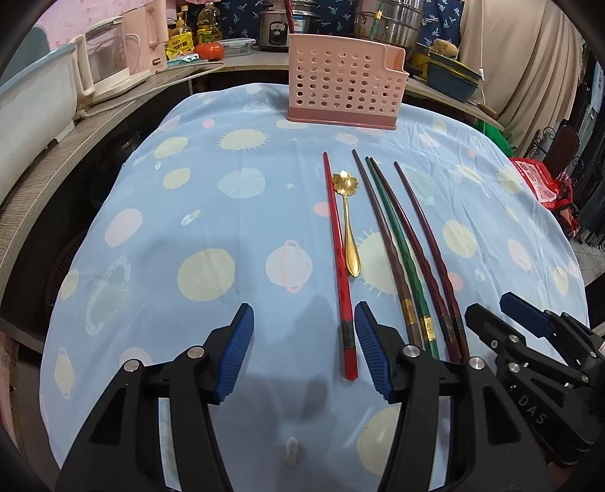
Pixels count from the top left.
Query: Please tell me whether the brown chopstick seen at (385,234) or the pink perforated utensil holder seen at (342,88) is farther from the camera.
Result: Given the brown chopstick seen at (385,234) and the pink perforated utensil holder seen at (342,88), the farther one from the lens is the pink perforated utensil holder.
Query: In this picture, how far from the camera is the green chopstick seen at (407,257)? Roughly is fine.
Result: Looking through the camera, the green chopstick seen at (407,257) is about 18 centimetres away.
Query: Please compute the straight-line distance between the pink perforated utensil holder seen at (342,88) and pixel (331,391). Roughly is fine.
Result: A string stretched from the pink perforated utensil holder seen at (342,88) to pixel (331,391) would measure 37 centimetres.
Query: Quick one: depth of the blue planet-print cloth seen at (212,211)? Roughly is fine.
Result: From where the picture was taken, the blue planet-print cloth seen at (212,211) is about 20 centimetres away.
Query: Would the red chopstick seen at (338,260) be more than 40 centimetres from the camera in this shot? (Y/N)
Result: N.
Query: For this image, determine the depth of pixel (331,391). Roughly is fine.
Result: The photo places pixel (331,391) at a depth of 12 centimetres.
Query: Report the depth difference of pixel (275,64) with respect to the gold flower spoon seen at (347,223). Roughly is fine.
Result: From the camera, pixel (275,64) is more distant than the gold flower spoon seen at (347,223) by 31 centimetres.
Query: For the log: distance between the green chopstick seen at (407,257) and the gold flower spoon seen at (347,223)? Roughly is fine.
Result: The 3D distance between the green chopstick seen at (407,257) and the gold flower spoon seen at (347,223) comes to 6 centimetres.
